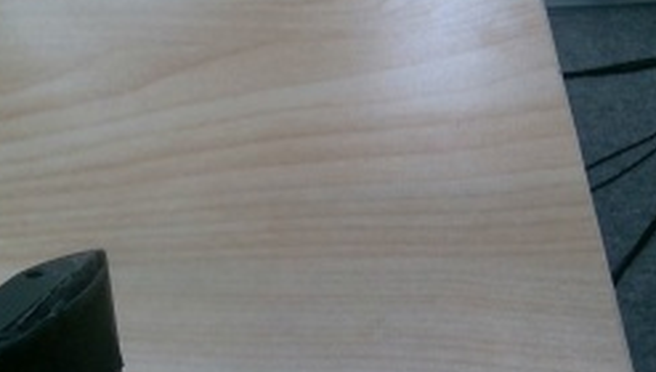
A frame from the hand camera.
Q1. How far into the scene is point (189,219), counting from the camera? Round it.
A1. 15 cm

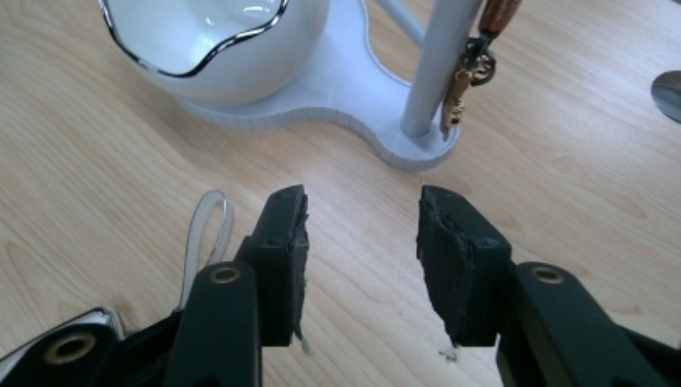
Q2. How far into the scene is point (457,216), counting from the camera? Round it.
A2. 9 cm

